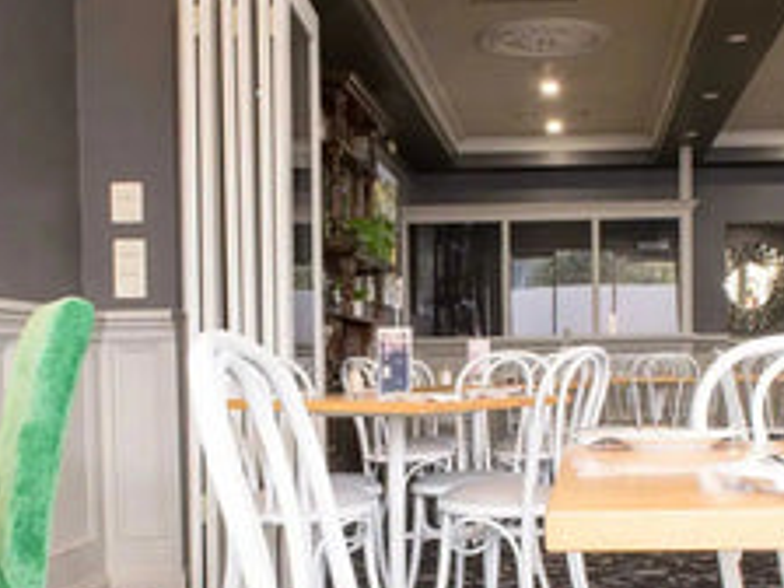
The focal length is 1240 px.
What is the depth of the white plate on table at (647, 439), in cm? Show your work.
Edge pixels: (577, 437), (738, 440)
Actual size ≈ 23.1 cm
Size in pixels = √((738 - 577)² + (440 - 437)²) = 161 px
Distance from the camera = focal length · actual size / size in pixels = 1240 · 23.1 / 161 = 177.9 cm
